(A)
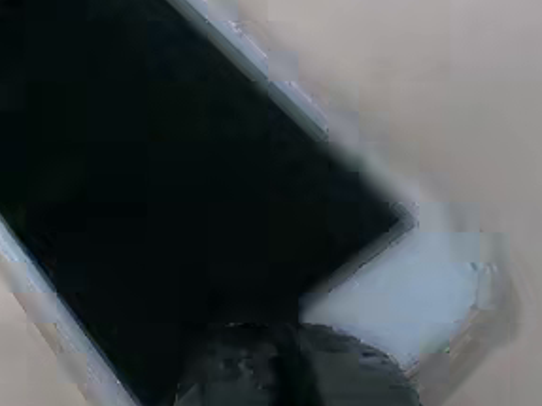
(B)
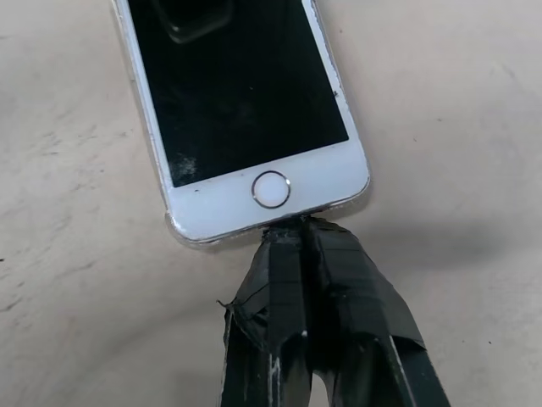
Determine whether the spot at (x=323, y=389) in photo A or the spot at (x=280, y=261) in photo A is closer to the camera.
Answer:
spot at (x=323, y=389) in photo A
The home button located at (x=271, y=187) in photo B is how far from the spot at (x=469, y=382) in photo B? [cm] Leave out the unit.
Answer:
8.3
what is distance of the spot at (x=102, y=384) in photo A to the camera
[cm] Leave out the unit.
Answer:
9.7
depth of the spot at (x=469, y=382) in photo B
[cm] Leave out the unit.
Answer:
9.9
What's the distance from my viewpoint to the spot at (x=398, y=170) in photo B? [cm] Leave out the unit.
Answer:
10.6
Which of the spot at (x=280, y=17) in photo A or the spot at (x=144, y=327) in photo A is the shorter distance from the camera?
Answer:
spot at (x=144, y=327) in photo A
